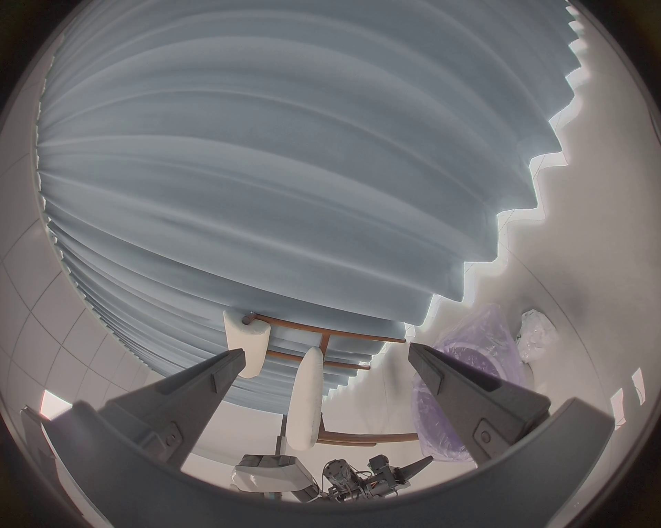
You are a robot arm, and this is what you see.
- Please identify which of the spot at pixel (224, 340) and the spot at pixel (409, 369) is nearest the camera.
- Closer: the spot at pixel (409, 369)
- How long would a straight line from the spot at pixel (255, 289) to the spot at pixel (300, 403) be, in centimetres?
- Looks like 42.8 cm.
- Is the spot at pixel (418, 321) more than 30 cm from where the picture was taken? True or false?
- True.
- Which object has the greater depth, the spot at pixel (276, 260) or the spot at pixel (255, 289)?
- It would be the spot at pixel (255, 289).
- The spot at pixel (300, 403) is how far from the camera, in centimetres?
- I'd say 49.5 cm.
